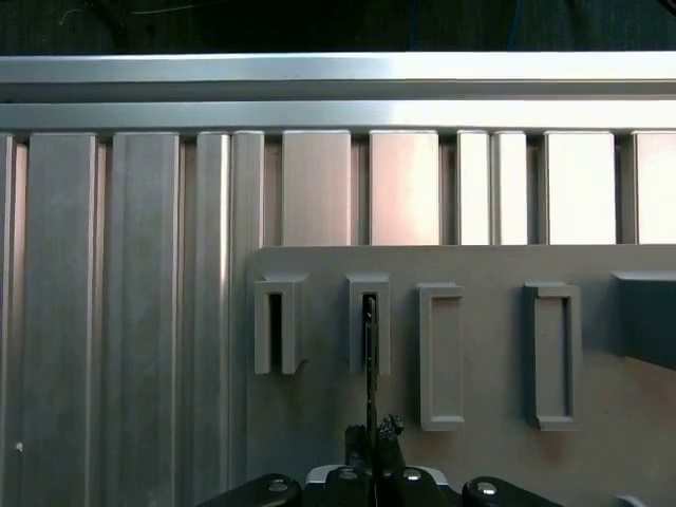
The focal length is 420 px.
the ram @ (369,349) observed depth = 0.161 m
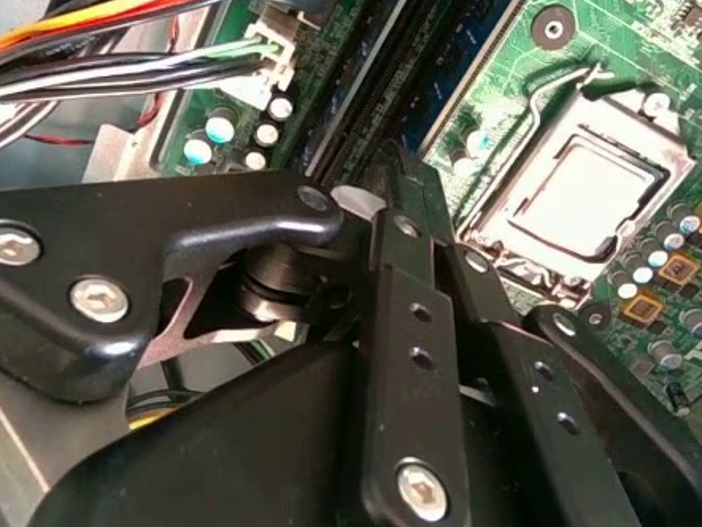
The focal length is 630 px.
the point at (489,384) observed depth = 0.101 m
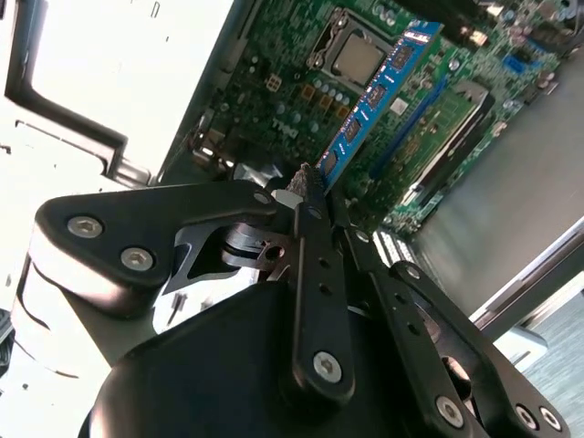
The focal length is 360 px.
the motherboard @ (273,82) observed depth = 0.309 m
